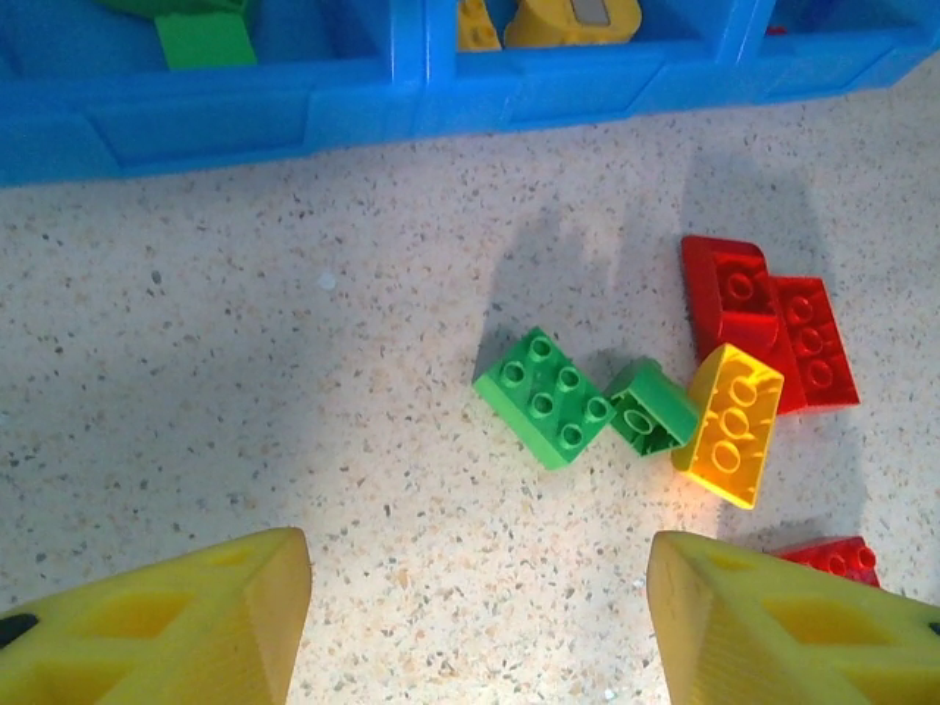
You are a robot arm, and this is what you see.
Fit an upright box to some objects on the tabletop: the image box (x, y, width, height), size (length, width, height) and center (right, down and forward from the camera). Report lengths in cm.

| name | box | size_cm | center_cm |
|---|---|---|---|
| red toy brick | [682, 235, 99, 125] | [5.8, 3.5, 2.3] | [12.1, -2.6, 27.1] |

